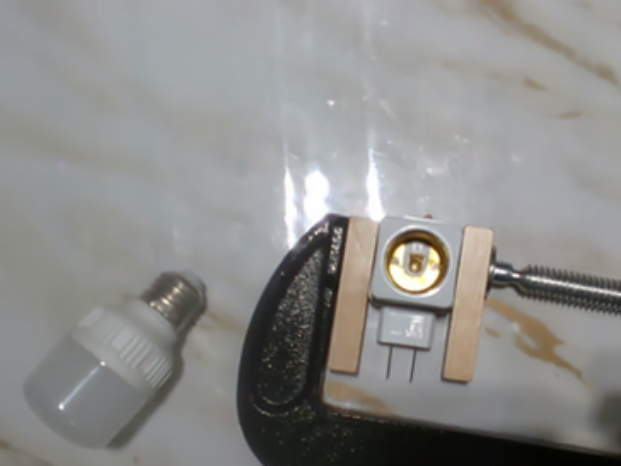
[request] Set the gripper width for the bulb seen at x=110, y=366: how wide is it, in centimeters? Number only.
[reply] 4.7
